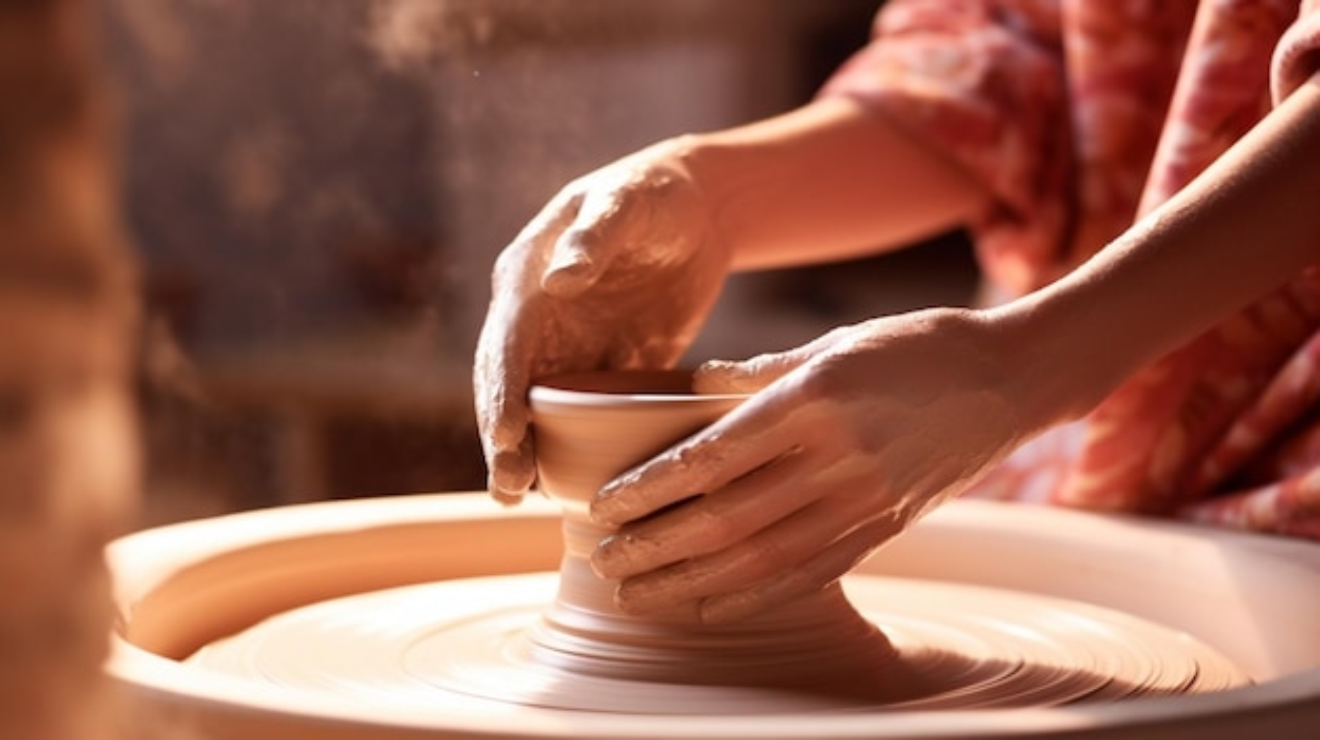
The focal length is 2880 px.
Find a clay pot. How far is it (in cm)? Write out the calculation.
Position in the image: (675, 641)
Edge pixels: (532, 393), (823, 705)
Apparent size = √((823 - 532)² + (705 - 393)²) = 427 px
Real size ≈ 13.9 cm
Depth = focal length · real size / apparent size = 2880 · 13.9 / 427 = 93.8 cm
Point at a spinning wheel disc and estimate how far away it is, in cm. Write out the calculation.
Position in the image: (916, 625)
Edge pixels: (190, 658), (1245, 675)
Apparent size = √((1245 - 190)² + (675 - 658)²) = 1055 px
Real size ≈ 36.2 cm
Depth = focal length · real size / apparent size = 2880 · 36.2 / 1055 = 98.8 cm
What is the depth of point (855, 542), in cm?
91.6
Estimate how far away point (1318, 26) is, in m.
1.016
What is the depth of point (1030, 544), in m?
1.105
